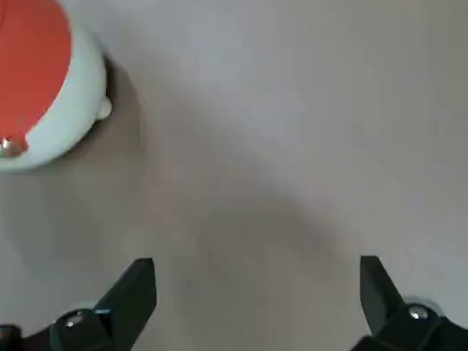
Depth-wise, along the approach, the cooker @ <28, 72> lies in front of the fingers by 13.2 cm.
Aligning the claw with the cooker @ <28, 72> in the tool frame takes 19.4 cm to the left and 9.2 cm up.
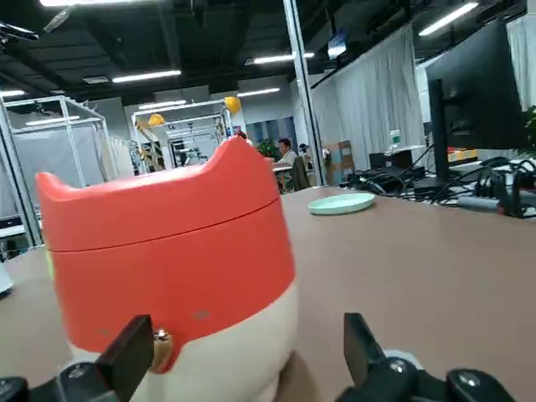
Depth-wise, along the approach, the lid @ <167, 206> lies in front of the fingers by 2.3 cm.
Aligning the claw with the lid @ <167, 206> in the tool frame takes 4.6 cm to the left and 5.0 cm up.
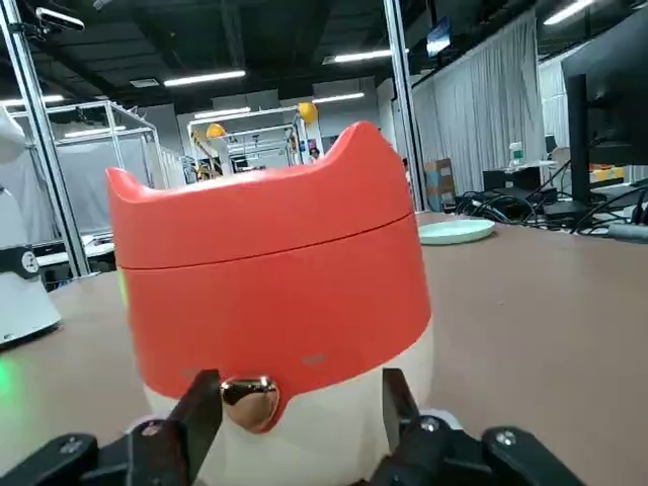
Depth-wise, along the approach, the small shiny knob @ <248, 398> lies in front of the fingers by 0.6 cm.
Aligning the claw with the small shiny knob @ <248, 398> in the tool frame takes 2.3 cm to the left and 1.0 cm down.
